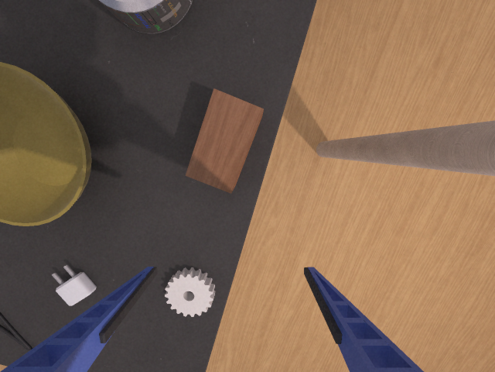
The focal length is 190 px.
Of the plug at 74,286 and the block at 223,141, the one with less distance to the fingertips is the block.
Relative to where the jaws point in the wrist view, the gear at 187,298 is 10 centimeters down.
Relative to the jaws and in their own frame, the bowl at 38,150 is 21 centimeters to the left, 7 centimeters up and 10 centimeters forward.
